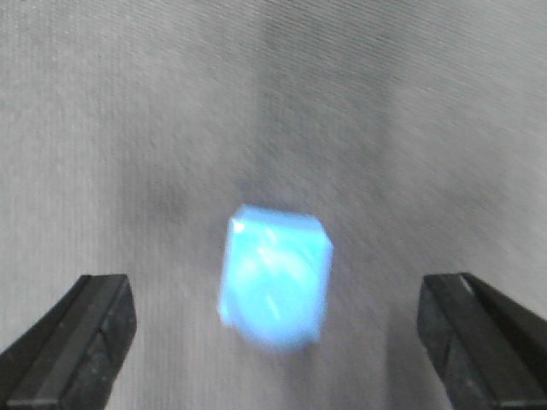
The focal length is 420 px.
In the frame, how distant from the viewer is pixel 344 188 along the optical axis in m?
0.172

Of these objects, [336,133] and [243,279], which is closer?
[243,279]

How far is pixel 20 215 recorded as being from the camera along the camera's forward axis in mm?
173

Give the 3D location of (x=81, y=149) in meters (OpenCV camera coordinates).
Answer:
(-0.077, -0.017, 0.171)

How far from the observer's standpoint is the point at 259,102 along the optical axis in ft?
0.556

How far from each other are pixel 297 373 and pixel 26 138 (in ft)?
0.480

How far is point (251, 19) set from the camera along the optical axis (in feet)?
0.549

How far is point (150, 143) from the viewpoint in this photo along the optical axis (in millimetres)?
171

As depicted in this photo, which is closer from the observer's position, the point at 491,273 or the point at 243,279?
the point at 243,279

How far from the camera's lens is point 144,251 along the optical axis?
0.571 feet

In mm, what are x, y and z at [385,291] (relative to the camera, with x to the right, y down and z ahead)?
(46, 42, 175)

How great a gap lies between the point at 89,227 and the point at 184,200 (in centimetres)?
4.0

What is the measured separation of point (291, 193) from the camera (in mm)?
172

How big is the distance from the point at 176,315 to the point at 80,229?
53 mm

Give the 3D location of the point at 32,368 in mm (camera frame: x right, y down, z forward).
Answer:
(-43, 32, 76)

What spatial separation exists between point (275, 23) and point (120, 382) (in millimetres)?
161

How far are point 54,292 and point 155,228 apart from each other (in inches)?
1.97

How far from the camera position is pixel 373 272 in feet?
0.572

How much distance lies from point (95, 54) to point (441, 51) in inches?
5.39

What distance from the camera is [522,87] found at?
17.0 centimetres
